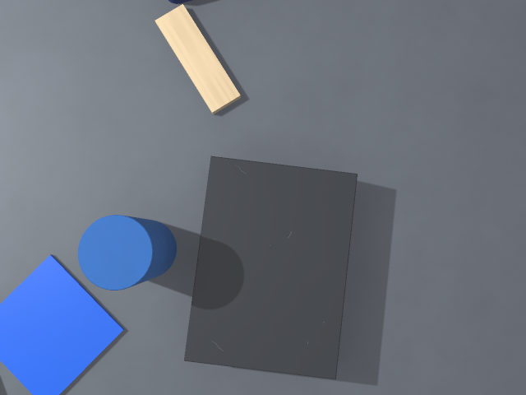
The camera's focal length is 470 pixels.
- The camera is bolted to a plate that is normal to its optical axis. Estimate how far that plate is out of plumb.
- Around 85°
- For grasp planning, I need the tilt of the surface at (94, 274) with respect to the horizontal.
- Around 0°
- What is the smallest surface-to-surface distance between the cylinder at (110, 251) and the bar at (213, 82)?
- Around 0.096 meters
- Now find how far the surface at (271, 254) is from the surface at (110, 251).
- Around 0.112 meters
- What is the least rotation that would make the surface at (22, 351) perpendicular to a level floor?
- Around 90°
